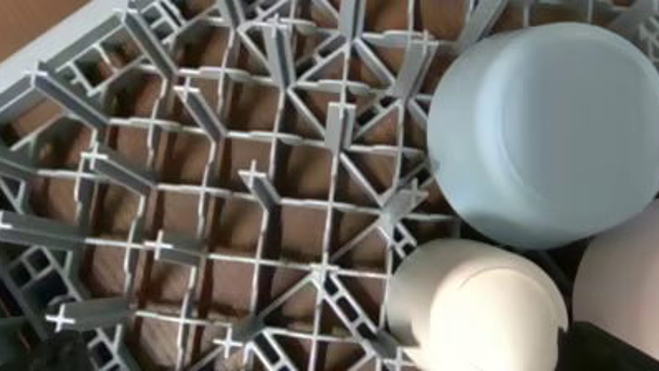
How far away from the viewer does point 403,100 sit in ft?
1.106

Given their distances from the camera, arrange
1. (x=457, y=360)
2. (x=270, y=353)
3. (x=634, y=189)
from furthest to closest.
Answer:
1. (x=270, y=353)
2. (x=634, y=189)
3. (x=457, y=360)

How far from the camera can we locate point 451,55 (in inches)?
13.55

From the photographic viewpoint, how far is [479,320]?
8.92 inches

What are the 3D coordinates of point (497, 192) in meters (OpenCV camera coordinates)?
(0.079, 0.003, 0.255)

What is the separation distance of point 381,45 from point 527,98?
4.95 inches

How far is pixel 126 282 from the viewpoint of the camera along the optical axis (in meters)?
0.319

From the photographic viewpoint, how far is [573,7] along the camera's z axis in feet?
1.150

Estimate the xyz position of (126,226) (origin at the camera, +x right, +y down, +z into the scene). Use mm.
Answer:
(-128, 25, 336)

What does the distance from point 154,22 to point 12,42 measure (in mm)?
104

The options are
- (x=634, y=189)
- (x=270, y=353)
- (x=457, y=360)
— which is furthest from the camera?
(x=270, y=353)

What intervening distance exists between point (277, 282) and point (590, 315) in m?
0.171

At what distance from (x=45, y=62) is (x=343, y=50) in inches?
7.47

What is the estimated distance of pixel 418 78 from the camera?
1.020 feet

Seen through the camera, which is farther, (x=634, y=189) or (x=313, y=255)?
(x=313, y=255)

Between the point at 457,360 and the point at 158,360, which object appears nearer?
the point at 457,360

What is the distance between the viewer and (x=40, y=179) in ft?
1.095

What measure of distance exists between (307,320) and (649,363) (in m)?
0.261

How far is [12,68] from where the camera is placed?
32.9 centimetres

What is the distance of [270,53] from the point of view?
314 mm

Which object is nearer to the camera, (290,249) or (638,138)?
(638,138)

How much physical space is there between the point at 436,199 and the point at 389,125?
2.17 inches

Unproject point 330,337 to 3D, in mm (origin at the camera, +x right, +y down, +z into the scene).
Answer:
(0, 87, 314)
